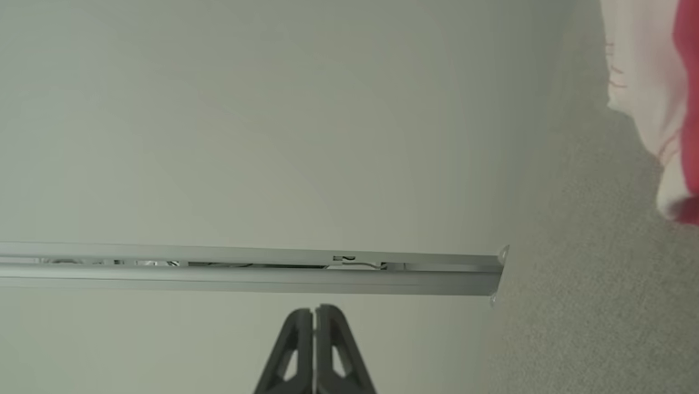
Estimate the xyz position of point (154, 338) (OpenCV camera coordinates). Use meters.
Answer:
(-0.348, 0.248, 0.744)

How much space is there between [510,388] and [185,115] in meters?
0.516

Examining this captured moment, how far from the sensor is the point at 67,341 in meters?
0.743

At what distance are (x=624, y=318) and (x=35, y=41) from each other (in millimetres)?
699

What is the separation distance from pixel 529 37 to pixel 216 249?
51.3 cm

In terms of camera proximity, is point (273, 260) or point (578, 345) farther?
point (273, 260)

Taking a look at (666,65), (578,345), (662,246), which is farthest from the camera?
(578,345)

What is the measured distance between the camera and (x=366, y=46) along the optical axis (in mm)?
603

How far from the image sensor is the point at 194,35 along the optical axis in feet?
1.932

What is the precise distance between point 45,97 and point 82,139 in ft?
0.227

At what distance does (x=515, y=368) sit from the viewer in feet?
1.150

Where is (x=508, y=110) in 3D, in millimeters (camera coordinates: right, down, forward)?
(207, -110, 641)

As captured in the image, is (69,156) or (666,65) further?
(69,156)

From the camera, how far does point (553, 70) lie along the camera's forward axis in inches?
24.57

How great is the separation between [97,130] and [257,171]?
0.750 ft

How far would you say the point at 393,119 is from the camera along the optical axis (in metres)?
0.636

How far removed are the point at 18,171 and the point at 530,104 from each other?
72.7 cm

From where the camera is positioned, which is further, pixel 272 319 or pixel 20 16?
pixel 272 319

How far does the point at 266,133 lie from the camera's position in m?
0.634

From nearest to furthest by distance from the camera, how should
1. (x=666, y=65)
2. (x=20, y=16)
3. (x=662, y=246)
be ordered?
(x=666, y=65), (x=662, y=246), (x=20, y=16)

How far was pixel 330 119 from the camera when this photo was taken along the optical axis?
24.85 inches

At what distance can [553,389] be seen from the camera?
28.4 cm

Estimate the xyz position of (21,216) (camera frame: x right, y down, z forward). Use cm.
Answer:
(-51.2, 2.6, 66.1)
